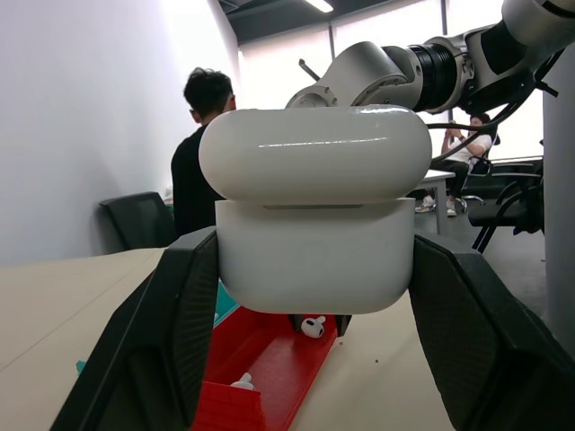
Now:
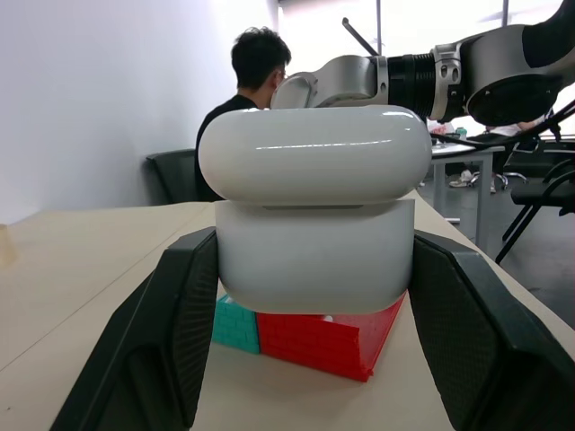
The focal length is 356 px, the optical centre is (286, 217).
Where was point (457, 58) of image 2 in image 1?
moved
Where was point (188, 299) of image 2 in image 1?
on the gripper
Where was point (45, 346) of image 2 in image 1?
out of view
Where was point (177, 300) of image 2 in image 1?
on the gripper
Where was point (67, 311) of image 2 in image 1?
out of view
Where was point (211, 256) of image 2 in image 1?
on the gripper
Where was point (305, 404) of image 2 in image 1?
out of view
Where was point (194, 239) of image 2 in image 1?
on the gripper
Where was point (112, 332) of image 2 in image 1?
on the gripper
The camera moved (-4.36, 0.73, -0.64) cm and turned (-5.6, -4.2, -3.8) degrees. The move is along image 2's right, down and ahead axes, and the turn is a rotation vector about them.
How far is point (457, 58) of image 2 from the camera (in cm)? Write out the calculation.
Match in image 1: it moved, so can't triangulate
Depth by eye ≈ 29.0 cm
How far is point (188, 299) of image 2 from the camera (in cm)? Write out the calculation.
Match in image 1: it moves with the camera, so can't triangulate
Depth by eye ≈ 6.9 cm
